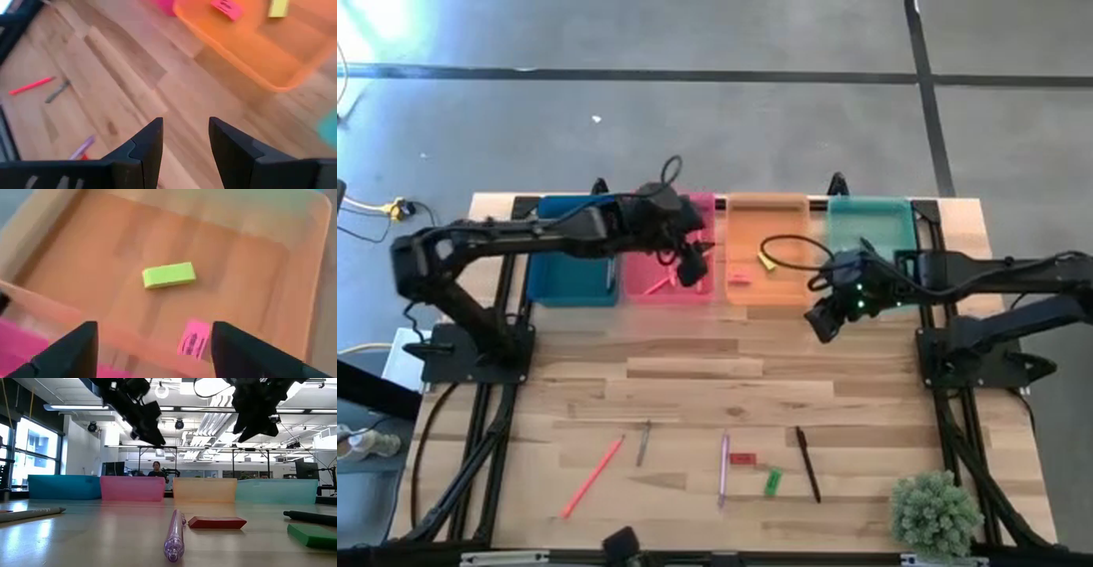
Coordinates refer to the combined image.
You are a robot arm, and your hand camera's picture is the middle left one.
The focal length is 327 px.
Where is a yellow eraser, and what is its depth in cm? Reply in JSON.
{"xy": [168, 276], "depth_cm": 31.0}
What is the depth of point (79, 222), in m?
0.36
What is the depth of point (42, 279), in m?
0.32
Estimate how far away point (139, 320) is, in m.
0.30
